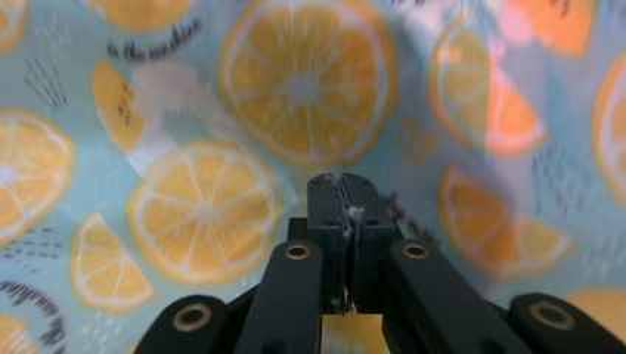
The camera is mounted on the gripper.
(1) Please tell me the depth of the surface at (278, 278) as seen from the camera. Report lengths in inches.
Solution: 3 inches
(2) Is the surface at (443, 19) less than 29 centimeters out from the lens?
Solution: Yes
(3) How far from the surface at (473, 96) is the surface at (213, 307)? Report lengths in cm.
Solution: 14 centimeters
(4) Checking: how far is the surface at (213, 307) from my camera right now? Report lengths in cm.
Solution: 6 centimeters
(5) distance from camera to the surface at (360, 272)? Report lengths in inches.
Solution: 3 inches
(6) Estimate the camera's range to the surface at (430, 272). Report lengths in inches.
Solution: 3 inches
